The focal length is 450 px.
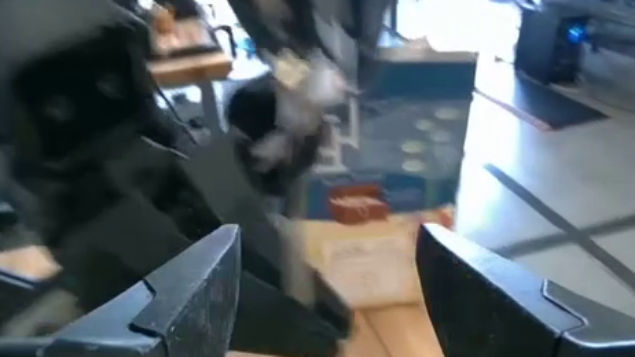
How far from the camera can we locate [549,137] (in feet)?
8.740

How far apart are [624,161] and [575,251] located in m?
0.881

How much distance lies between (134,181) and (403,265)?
42.4 cm

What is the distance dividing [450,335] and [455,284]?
0.038 ft

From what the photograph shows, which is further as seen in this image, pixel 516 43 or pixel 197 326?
pixel 516 43

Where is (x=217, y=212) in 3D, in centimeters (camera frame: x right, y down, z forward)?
(-3.4, 1.1, 15.3)

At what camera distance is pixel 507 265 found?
8.3cm

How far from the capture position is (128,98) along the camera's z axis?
0.515 feet

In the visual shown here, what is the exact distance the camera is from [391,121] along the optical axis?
0.444 metres

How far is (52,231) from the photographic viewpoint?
0.474ft

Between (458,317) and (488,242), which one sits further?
(488,242)

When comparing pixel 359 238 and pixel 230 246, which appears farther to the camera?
pixel 359 238

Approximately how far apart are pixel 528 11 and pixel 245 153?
3660 millimetres

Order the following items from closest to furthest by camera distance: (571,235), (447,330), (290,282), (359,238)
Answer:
(447,330) < (290,282) < (359,238) < (571,235)

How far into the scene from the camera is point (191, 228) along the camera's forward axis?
161 mm

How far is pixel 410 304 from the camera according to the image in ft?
1.910

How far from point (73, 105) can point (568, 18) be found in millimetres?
3543

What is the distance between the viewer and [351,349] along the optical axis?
52.9 cm

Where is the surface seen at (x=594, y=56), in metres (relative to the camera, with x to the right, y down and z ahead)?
(1.927, -0.848, 3.188)

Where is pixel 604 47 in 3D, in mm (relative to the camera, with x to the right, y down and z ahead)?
(1946, -893, 3111)

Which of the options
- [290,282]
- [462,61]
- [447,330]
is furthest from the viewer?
[462,61]

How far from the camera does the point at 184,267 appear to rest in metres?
0.081

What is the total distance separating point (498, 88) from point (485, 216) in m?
1.608
